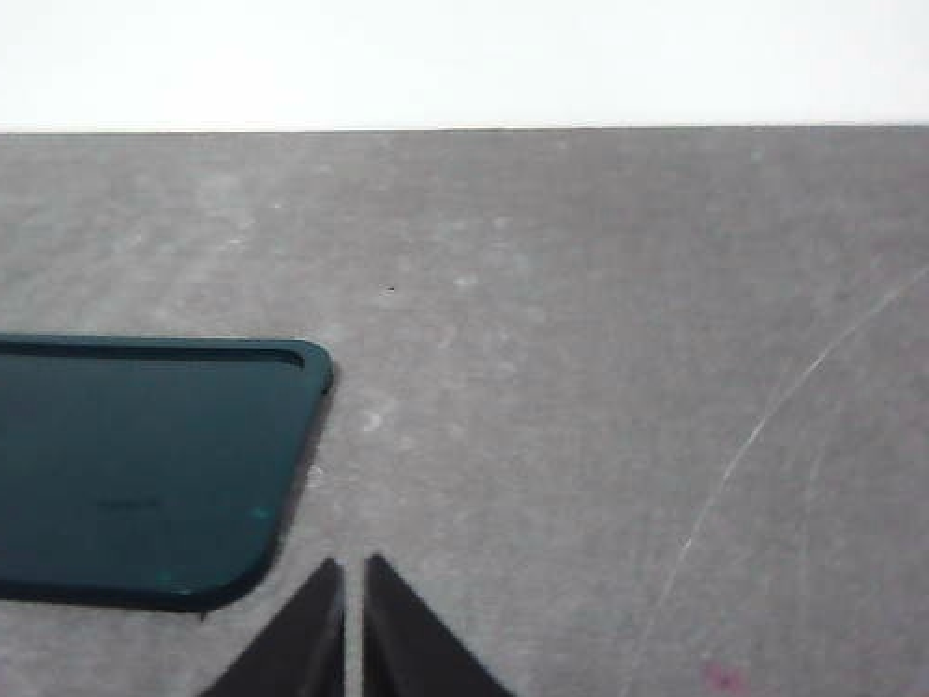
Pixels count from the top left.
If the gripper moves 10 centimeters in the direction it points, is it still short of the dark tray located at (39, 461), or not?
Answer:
Yes
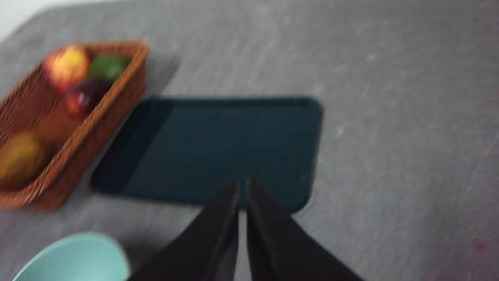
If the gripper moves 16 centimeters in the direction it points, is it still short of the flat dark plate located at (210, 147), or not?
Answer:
Yes
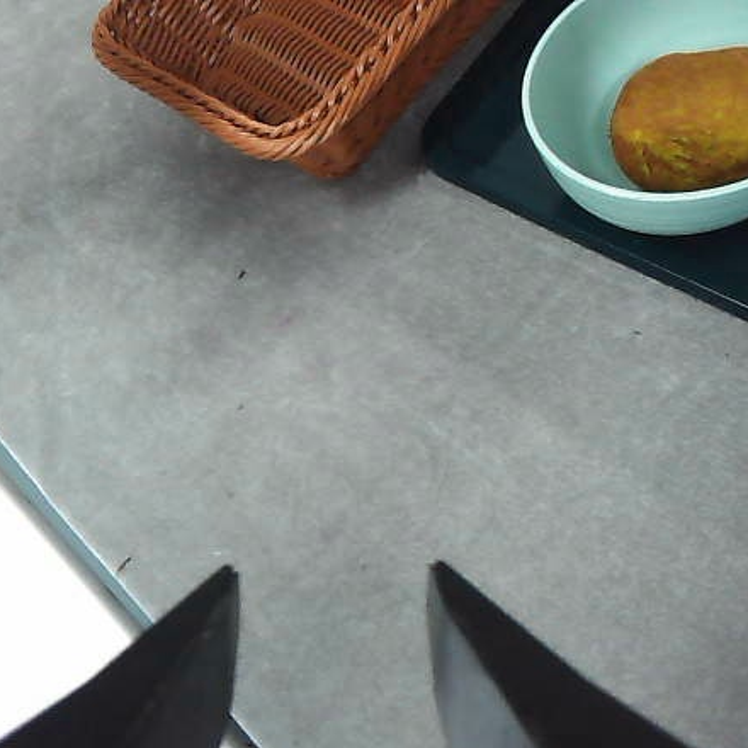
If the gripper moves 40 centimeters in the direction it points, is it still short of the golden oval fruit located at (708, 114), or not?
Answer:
No
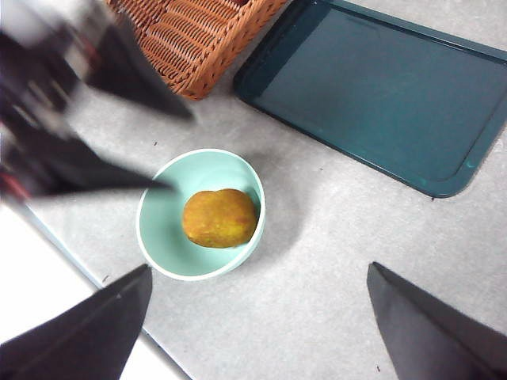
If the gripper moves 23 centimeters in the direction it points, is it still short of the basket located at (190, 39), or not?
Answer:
Yes
